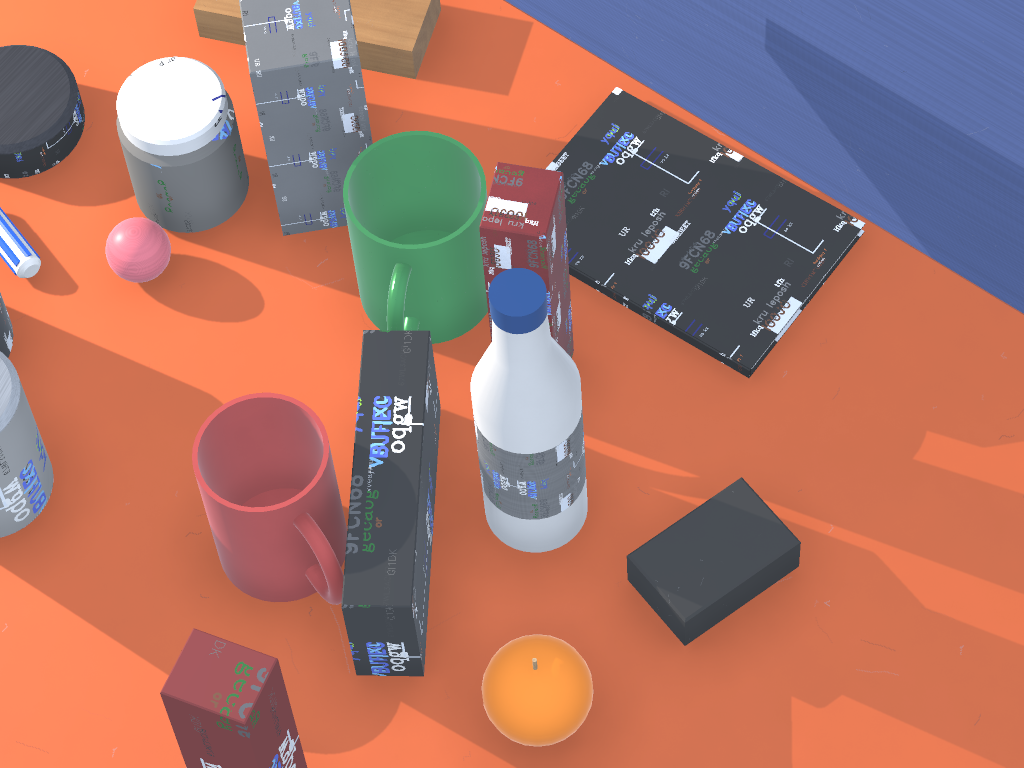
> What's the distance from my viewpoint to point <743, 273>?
Approx. 177cm
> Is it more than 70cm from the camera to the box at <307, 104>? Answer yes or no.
Yes
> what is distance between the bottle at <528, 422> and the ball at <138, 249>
Approx. 33cm
